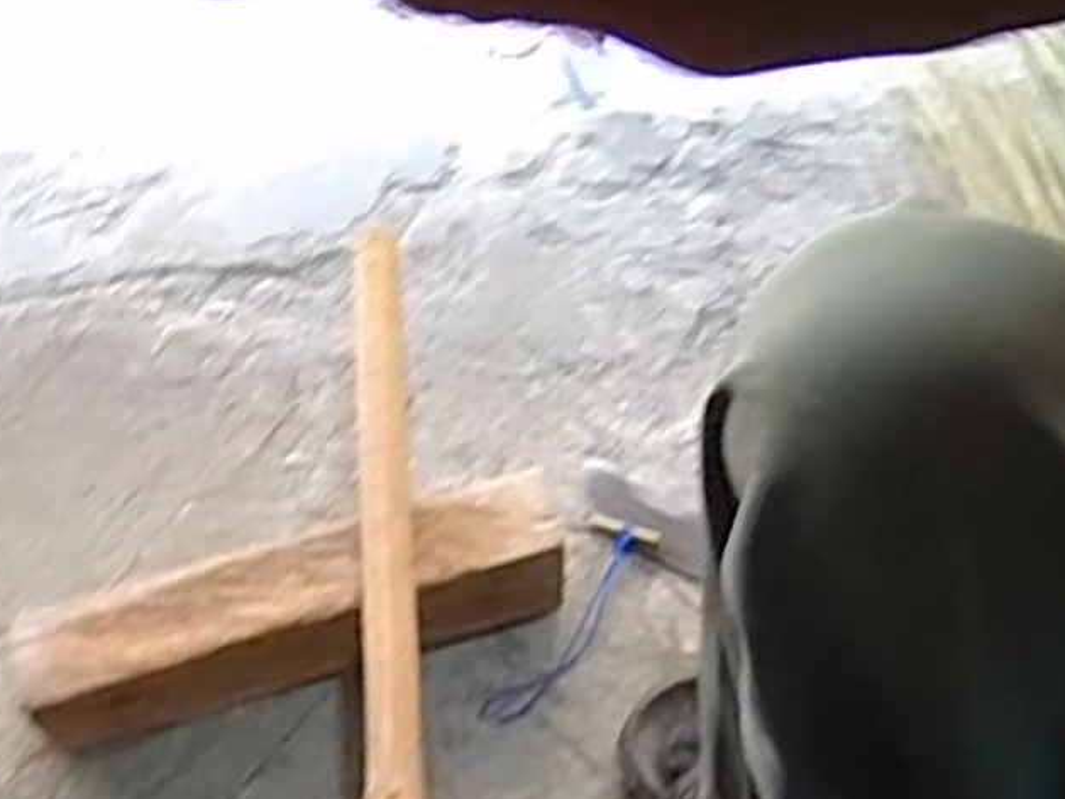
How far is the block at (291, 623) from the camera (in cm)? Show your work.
Edge pixels: (19, 692), (561, 534)
Actual span ≈ 32.5 cm
Apparent span = √((561 − 19)² + (692 − 534)²) = 565 px
Focal length ≈ 1250 px
Distance from the camera = focal length × actual span / apparent span = 1250 × 32.5 / 565 = 71.9 cm
